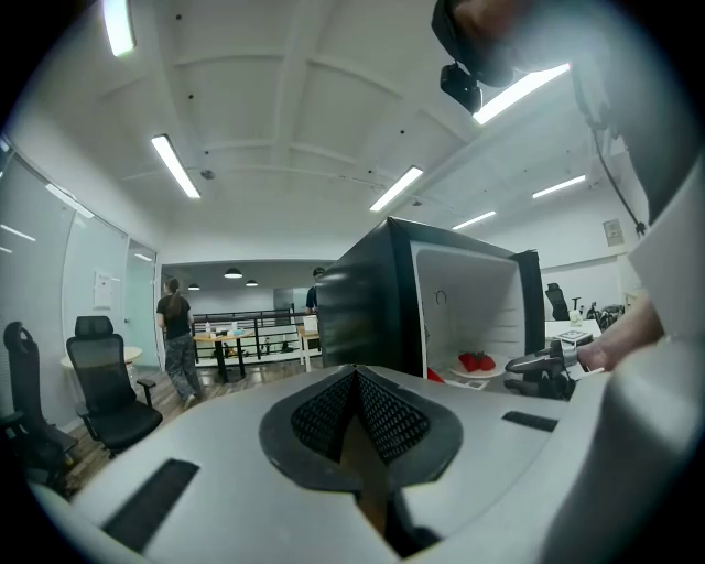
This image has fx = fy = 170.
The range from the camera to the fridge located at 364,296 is 201 mm.
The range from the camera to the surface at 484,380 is 264 mm.
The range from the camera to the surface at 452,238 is 188 mm.
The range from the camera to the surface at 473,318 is 414 mm.
